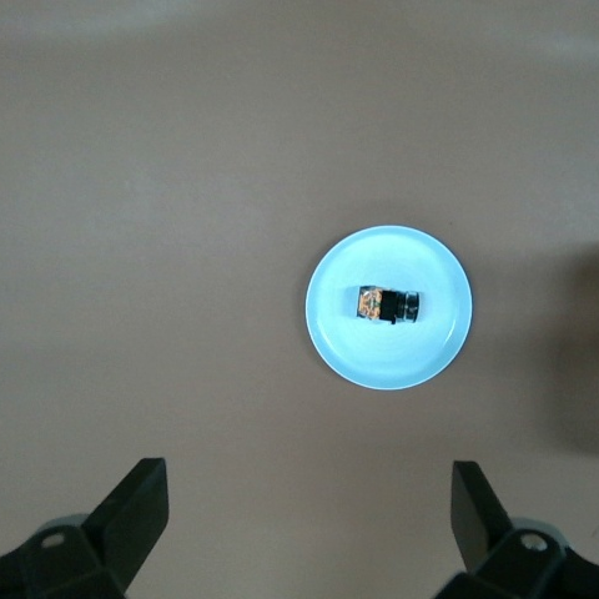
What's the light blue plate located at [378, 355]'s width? 18.7 centimeters
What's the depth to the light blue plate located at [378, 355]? 56.4 centimeters
